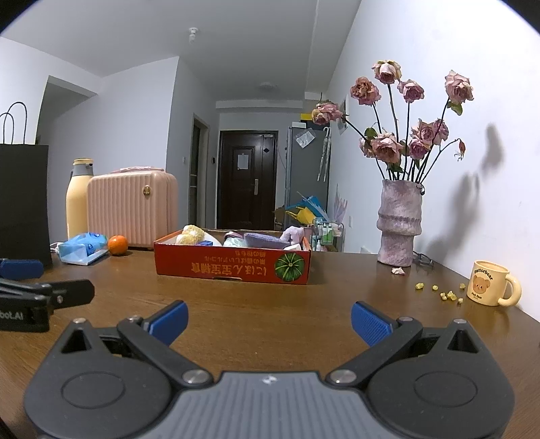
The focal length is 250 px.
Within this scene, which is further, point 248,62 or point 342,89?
point 248,62

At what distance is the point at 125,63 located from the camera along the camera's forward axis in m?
2.283

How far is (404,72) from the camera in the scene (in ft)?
2.810

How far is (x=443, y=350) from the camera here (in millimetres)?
61

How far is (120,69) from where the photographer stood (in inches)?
94.78

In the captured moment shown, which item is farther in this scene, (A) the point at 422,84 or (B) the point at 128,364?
(A) the point at 422,84

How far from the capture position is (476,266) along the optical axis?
400 mm

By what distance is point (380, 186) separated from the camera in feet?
4.439

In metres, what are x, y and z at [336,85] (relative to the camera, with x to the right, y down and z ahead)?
(0.773, -1.852, 2.453)

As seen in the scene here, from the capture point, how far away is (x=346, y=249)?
6.875 ft

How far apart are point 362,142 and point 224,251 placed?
524mm

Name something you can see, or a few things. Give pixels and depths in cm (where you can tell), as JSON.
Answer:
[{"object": "bear mug", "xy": [489, 284]}, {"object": "black bag", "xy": [24, 203]}, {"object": "shallow red cardboard box", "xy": [233, 267], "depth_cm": 49.4}, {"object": "yellow plush", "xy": [191, 233], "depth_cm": 59.1}]

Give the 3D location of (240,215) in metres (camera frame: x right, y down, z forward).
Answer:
(-0.615, -0.567, 5.095)

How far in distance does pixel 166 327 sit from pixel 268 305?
30.9cm

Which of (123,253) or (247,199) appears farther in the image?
(247,199)

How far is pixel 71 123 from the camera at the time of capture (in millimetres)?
2610

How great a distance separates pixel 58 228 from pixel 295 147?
12.617 ft

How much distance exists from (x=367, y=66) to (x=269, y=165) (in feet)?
11.669
